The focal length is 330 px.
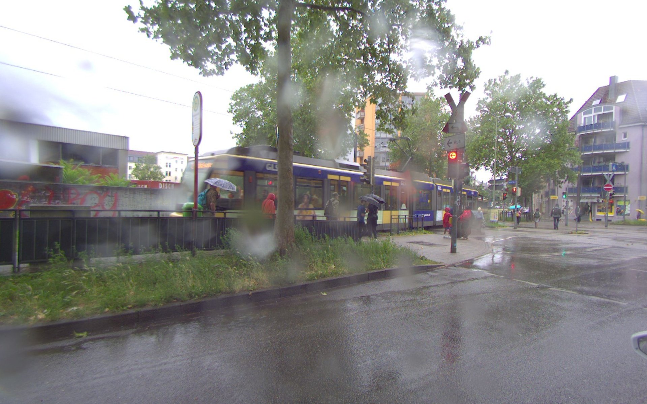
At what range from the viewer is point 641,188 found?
4172 centimetres

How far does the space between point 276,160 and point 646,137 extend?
5422 cm

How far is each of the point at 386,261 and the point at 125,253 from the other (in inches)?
213

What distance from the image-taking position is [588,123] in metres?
45.0

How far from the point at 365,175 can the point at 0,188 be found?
13622mm

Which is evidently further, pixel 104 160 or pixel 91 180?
pixel 104 160

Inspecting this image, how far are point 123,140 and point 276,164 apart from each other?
18.2 metres

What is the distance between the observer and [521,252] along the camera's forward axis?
10419mm

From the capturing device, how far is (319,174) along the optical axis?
13699mm

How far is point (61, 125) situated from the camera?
60.9ft

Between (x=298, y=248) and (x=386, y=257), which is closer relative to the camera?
(x=298, y=248)

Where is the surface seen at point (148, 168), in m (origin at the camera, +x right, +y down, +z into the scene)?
(-28.72, -5.64, 53.76)

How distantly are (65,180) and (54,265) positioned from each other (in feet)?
40.8

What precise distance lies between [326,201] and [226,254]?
15.8 feet

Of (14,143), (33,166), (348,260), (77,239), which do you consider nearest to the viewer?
(77,239)

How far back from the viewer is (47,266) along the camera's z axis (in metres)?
5.45

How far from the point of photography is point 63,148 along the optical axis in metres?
21.9

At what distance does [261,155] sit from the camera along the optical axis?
11.8 m

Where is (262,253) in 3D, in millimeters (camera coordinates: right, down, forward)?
(-1292, 957, 6691)

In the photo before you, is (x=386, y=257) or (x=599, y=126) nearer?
(x=386, y=257)

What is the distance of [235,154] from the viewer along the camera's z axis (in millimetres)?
10951

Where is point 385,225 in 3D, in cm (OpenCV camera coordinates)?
(313, 105, 1746)

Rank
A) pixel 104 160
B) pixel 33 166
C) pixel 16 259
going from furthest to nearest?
pixel 104 160 → pixel 33 166 → pixel 16 259
